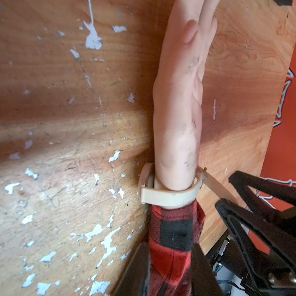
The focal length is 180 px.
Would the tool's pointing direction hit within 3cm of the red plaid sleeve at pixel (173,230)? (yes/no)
no
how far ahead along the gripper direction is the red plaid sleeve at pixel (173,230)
6.0cm
